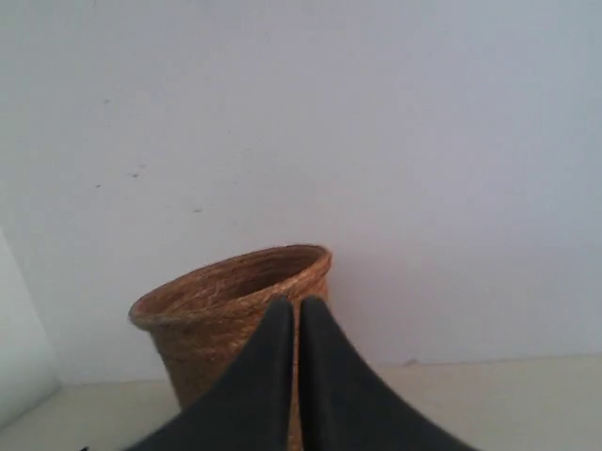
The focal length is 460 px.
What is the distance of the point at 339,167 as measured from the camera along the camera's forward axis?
0.691 meters

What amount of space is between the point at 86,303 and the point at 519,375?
82.4cm

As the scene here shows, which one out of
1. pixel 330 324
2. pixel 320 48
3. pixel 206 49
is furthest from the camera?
pixel 206 49

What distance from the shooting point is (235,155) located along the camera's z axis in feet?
2.471

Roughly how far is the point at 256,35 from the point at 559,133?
431mm

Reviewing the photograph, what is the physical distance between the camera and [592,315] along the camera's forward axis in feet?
2.001

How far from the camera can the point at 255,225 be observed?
773 mm

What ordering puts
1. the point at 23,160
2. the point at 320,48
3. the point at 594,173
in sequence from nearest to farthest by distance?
the point at 594,173, the point at 320,48, the point at 23,160

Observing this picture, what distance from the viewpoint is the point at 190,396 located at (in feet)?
1.741

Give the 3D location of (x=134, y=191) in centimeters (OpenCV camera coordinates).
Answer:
(-30.1, -2.7, 85.1)

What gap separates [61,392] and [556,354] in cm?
104.9

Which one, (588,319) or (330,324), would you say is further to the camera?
(588,319)

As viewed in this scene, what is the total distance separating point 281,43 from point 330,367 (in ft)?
2.138

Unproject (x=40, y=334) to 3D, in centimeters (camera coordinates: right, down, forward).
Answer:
(-57.0, 28.4, 103.5)

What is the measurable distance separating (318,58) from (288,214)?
243 millimetres

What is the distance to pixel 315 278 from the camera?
533 millimetres

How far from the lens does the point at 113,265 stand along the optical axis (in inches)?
36.28

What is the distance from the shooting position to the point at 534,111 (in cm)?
57.7

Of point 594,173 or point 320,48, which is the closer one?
point 594,173

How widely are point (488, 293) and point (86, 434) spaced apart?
0.740 m

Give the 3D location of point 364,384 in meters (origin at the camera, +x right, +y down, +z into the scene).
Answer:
(0.011, 0.030, 0.078)

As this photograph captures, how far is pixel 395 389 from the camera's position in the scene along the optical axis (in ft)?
2.236

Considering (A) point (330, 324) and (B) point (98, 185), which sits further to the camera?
(B) point (98, 185)
